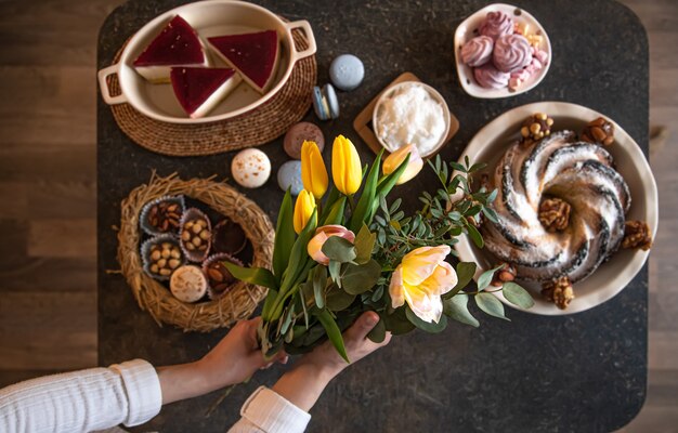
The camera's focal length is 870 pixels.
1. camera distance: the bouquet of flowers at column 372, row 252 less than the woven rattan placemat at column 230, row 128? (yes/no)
yes
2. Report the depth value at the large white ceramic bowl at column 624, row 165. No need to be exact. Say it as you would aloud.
one hundred seventeen centimetres
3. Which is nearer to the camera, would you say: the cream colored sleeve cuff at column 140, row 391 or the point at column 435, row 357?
the cream colored sleeve cuff at column 140, row 391
